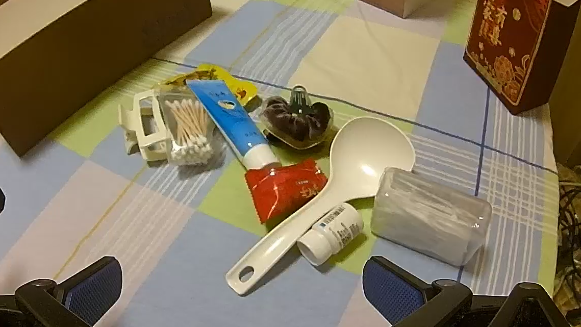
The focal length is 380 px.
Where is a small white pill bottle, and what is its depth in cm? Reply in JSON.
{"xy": [329, 233], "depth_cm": 26.4}
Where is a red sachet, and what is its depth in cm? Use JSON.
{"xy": [283, 187], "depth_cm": 29.2}
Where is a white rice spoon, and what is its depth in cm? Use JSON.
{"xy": [325, 195], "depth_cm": 29.5}
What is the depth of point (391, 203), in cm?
25.3
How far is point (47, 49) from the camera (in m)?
0.37
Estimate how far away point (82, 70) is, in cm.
42.2
